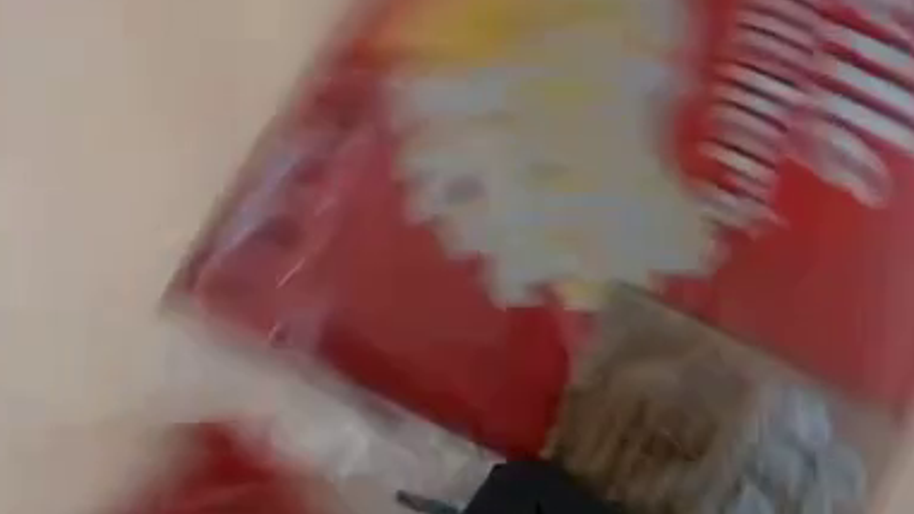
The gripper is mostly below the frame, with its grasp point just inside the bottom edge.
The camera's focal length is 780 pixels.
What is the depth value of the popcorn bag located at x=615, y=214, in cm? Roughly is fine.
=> 11 cm
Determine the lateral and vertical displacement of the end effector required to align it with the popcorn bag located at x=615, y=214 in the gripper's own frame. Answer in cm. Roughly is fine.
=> right: 1 cm, up: 4 cm
